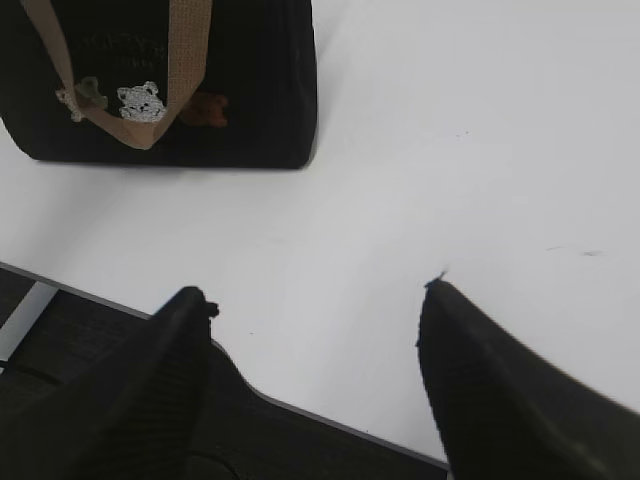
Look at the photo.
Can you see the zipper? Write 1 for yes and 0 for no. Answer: 0
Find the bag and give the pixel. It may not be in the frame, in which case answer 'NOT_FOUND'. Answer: (241,90)
